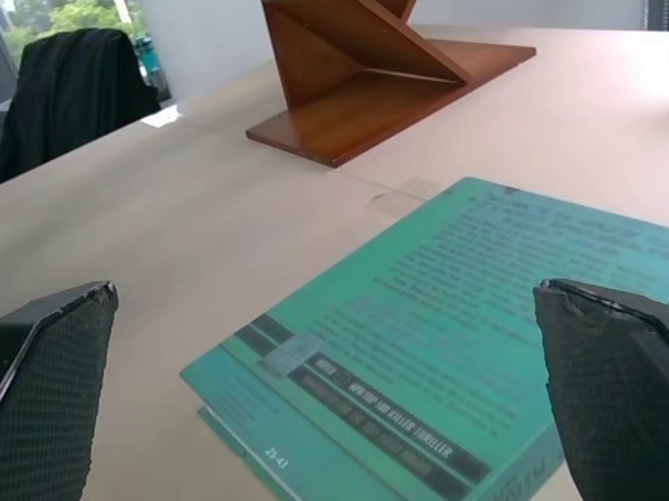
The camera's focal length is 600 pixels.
Camera-to-spot at pixel (386, 175) range? Answer in a sentence.
The distance from the camera to the spot at pixel (386, 175) is 47.6 cm.
Camera-to-spot at pixel (410, 341) range? Answer in a sentence.
The distance from the camera to the spot at pixel (410, 341) is 28.0 cm.
Camera-to-spot at pixel (480, 241) range? Answer in a sentence.
The distance from the camera to the spot at pixel (480, 241) is 33.4 cm.
